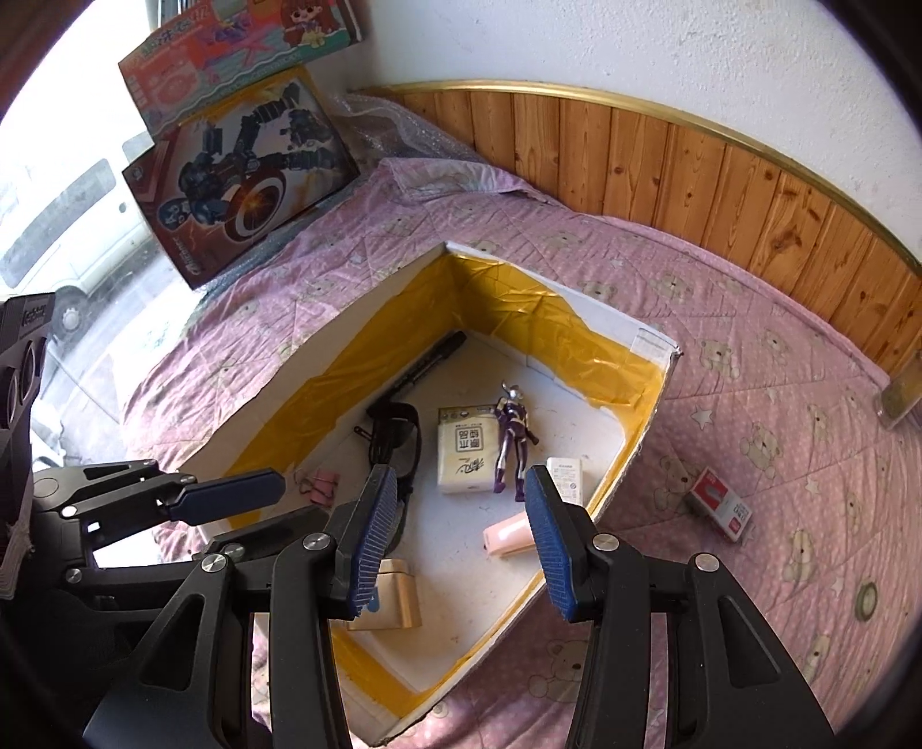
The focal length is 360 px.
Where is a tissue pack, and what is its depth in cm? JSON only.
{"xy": [464, 458], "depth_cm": 28.5}
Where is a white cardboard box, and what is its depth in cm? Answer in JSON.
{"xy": [654, 341], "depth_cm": 22.5}
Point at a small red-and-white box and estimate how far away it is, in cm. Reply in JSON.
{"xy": [720, 510], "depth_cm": 23.1}
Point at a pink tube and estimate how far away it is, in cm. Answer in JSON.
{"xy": [510, 539], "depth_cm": 23.6}
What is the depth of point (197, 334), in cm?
46.9
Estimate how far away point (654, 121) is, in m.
0.356
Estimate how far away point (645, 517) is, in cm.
25.8
